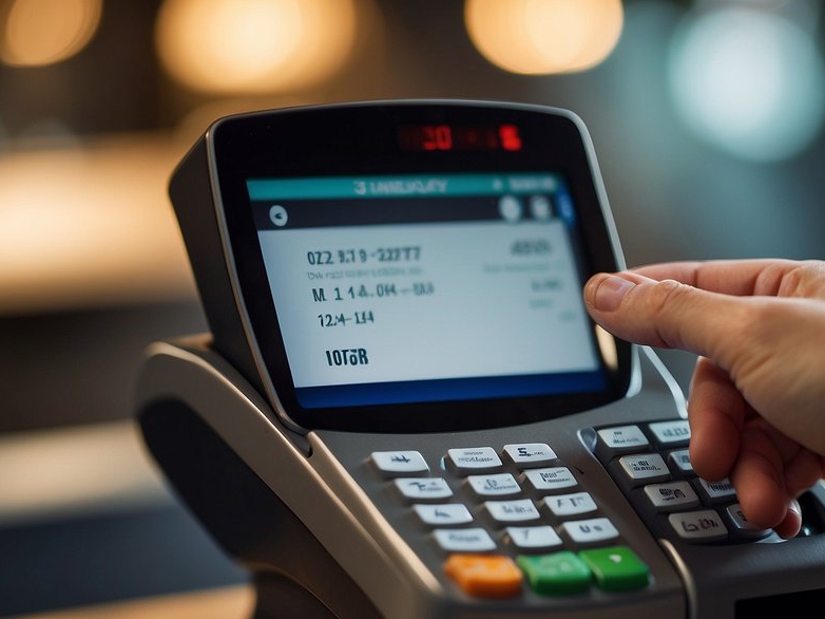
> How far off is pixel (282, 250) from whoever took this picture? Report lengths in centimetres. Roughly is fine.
Approximately 53 cm.
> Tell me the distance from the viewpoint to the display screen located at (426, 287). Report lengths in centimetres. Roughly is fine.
That's 55 cm.
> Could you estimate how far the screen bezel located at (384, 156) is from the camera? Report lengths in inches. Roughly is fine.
Somewhere near 22 in.
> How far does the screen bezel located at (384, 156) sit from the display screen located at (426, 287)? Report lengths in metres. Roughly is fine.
It's about 0.04 m.
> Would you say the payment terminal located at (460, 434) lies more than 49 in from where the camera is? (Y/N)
N
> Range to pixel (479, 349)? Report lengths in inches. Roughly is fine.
22 in or so.
